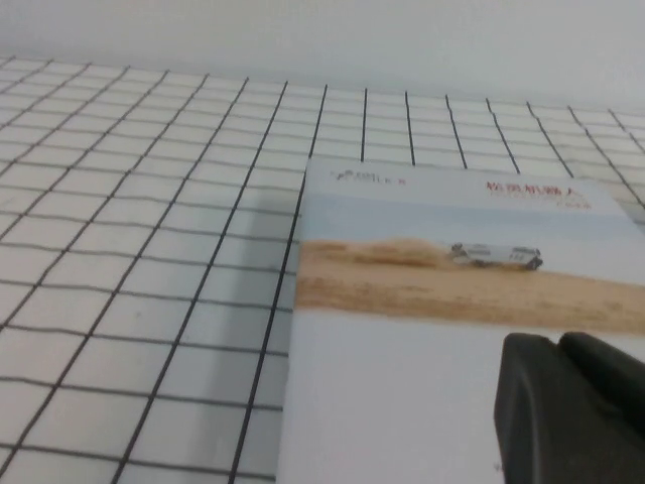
desert-photo booklet position in the image	x=454, y=303
